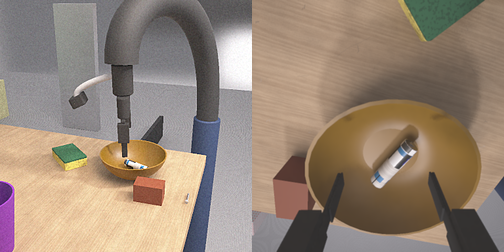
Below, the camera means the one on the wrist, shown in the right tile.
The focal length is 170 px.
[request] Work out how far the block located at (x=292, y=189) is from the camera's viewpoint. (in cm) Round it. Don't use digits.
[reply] Eighteen centimetres.
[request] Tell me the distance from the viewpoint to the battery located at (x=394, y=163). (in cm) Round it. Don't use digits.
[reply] Eighteen centimetres.
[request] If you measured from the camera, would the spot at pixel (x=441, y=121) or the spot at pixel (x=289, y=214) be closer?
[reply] The spot at pixel (x=441, y=121).
